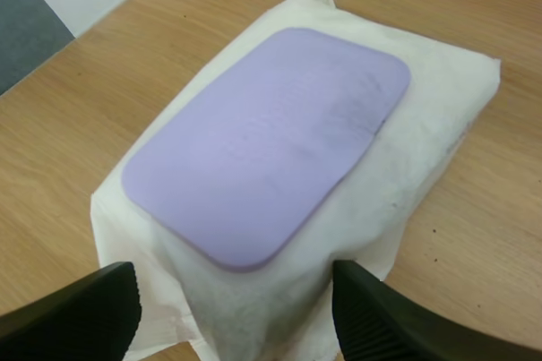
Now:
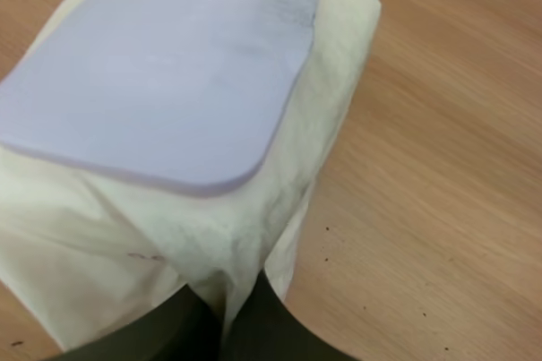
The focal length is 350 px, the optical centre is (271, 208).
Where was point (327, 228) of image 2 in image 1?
[434, 231]
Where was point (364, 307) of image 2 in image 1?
[477, 305]
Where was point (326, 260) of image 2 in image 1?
[435, 261]
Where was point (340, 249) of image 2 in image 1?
[449, 250]
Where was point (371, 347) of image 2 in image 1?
hidden
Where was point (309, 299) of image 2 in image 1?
[421, 298]
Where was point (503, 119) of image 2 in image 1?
out of view
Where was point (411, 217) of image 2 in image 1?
[524, 214]
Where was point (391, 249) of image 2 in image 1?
[503, 247]
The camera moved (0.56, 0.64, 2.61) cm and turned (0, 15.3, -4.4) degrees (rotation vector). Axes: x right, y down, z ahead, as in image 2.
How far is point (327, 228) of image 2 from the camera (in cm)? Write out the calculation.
Match in image 1: (434, 231)
Lens distortion: small
Corrected for the turn = (434, 231) rotated by (0, -15.3, 4.4) degrees = (329, 237)
Shift in y = 237 - 228 = 9 px, too small to triangulate
Estimated depth ~ 17.5 cm
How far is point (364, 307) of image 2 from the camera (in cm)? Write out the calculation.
Match in image 1: (477, 305)
Lens distortion: small
Corrected for the turn = (477, 305) rotated by (0, -15.3, 4.4) degrees = (359, 305)
Shift in x = 359 - 364 = -5 px, too small to triangulate
Estimated depth ~ 16.0 cm
